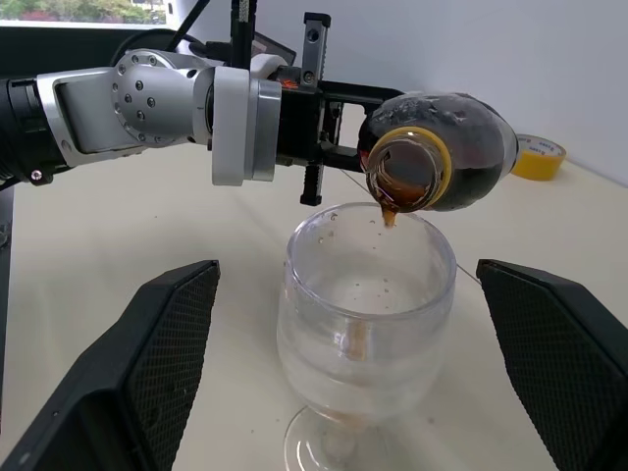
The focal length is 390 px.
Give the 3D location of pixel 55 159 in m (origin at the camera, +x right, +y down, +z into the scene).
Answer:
(-0.161, -0.048, 0.244)

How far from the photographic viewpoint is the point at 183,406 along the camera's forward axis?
76 mm

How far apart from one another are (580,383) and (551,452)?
19mm

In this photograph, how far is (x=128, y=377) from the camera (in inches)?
2.23

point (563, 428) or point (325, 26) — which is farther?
point (325, 26)

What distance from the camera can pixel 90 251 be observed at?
0.377 m

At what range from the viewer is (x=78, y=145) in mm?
241

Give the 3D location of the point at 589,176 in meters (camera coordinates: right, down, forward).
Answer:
(0.436, -0.093, 0.597)

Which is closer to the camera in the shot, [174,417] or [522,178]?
[174,417]

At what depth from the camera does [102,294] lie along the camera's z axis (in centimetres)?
33.4

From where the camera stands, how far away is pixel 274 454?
24.1 centimetres

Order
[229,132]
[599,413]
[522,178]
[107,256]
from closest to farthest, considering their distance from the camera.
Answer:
[599,413]
[229,132]
[107,256]
[522,178]

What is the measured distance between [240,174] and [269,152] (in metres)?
0.019

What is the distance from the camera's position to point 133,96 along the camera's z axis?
0.714 ft

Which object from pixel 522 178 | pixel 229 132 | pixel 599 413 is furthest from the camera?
pixel 522 178

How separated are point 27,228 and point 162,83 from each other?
292mm

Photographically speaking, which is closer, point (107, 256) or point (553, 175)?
point (107, 256)

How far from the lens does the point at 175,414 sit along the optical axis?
0.236ft

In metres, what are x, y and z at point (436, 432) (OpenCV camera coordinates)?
(0.086, 0.132, 0.259)

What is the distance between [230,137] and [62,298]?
0.240 metres

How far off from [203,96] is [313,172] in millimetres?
72

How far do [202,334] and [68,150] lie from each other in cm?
21.1

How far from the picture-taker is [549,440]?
0.242 feet
